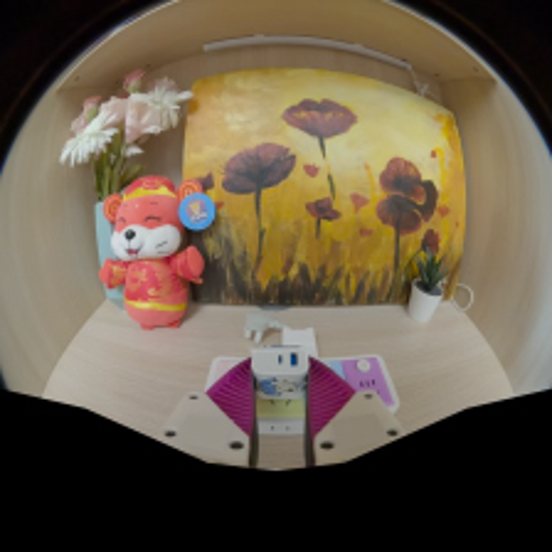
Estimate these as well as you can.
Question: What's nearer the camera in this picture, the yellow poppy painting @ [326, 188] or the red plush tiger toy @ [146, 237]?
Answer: The red plush tiger toy.

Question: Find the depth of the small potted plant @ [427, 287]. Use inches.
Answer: 11.1 inches.

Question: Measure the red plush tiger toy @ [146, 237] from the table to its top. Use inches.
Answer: 8.2 inches.

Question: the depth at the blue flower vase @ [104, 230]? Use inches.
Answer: 10.0 inches.

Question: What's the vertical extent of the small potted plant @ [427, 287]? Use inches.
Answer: 4.7 inches.

